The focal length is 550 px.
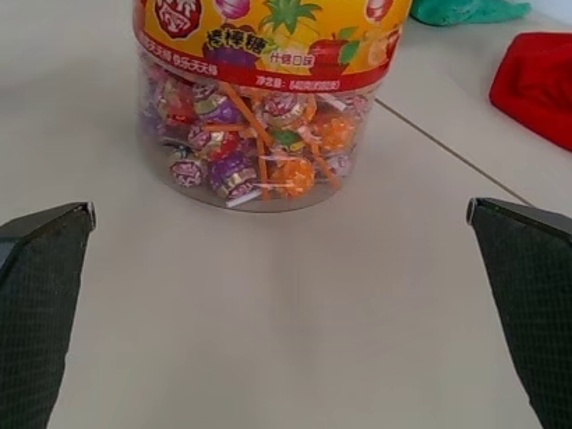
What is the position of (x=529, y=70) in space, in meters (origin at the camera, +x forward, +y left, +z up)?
(0.463, -0.204, 0.121)

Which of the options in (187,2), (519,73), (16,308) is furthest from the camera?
(519,73)

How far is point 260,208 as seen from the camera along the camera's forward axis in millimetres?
317

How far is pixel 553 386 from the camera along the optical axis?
0.256 ft

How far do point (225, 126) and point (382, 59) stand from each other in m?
0.089

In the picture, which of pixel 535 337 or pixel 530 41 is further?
pixel 530 41

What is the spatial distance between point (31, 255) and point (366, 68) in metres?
0.231

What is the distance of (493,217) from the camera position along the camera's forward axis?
0.097 m

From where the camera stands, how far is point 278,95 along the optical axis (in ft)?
0.884

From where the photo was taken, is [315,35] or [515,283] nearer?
[515,283]

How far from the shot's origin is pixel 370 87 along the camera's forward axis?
0.293m

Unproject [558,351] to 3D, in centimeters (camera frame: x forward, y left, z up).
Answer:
(7.7, -3.7, -1.8)

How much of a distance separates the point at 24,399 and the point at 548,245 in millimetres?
73

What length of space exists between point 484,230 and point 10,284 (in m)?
0.078

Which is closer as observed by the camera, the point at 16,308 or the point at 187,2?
the point at 16,308

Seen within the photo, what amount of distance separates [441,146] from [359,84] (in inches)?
6.13

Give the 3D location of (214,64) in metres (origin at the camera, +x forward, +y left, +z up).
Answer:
(0.262, 0.035, 0.073)

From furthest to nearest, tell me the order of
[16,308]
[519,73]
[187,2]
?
[519,73] > [187,2] > [16,308]

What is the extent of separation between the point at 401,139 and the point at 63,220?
1.161 ft

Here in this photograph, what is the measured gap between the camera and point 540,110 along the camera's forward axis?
1.495 feet

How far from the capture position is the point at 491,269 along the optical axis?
99 millimetres

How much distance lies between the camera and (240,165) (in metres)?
0.302

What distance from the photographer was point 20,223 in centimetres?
8.0
